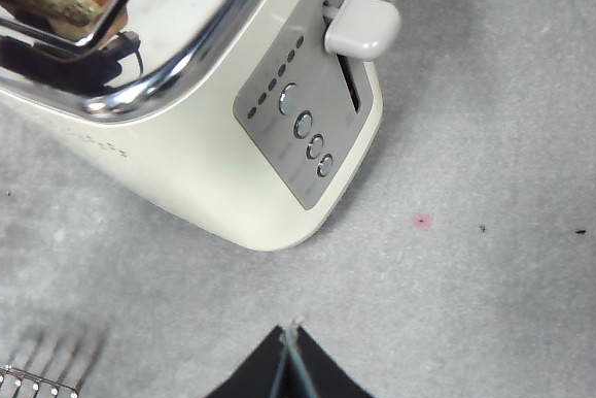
L/R offset to the pale lever @ [362, 25] from the tips? Tell me briefly. Approximately 0.029 metres to the right.
How far to go forward till I'm level with the pale lever @ [362, 25]? Tell me briefly. 0.102 metres more.
How much up or down, in gripper terms, separates the jaws' aim from the pale lever @ [362, 25]? Answer in a sentence. Offset is 0.088 metres up.
